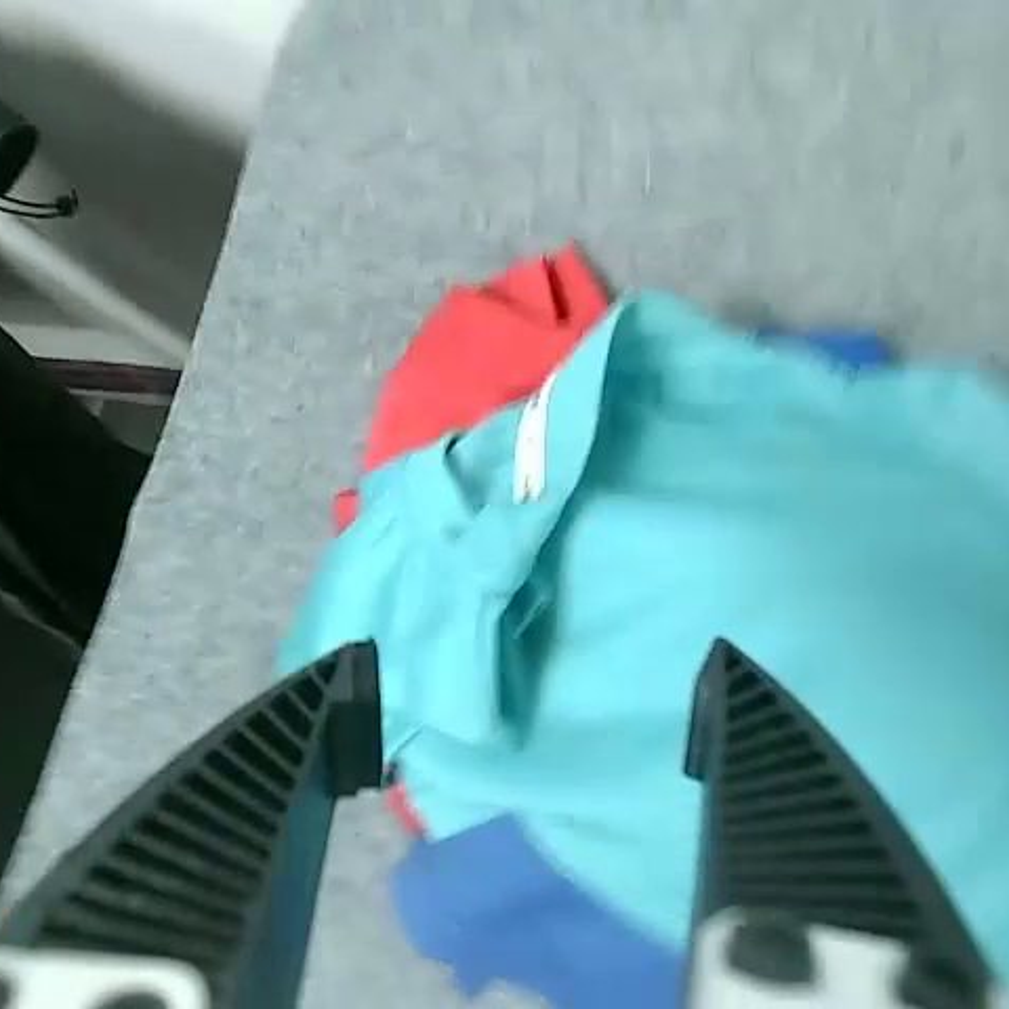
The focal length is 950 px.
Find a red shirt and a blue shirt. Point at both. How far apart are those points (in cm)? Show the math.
Red shirt: pixel (474, 358), depth ≈ 36.1 cm
Blue shirt: pixel (482, 915), depth ≈ 28.6 cm
Offset across the image ≈ 17.9 cm
Depth offset = 36.1 - 28.6 = 7.5 cm
Straight-line distance = sqrt(offset across the image^2 + depth offset^2) = sqrt(17.9^2 + 7.5^2) = 19.4 cm
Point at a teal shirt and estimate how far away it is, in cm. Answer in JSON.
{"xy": [818, 570], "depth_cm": 22.8}
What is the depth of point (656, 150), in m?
0.386
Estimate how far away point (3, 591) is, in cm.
56.8
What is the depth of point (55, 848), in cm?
43.0
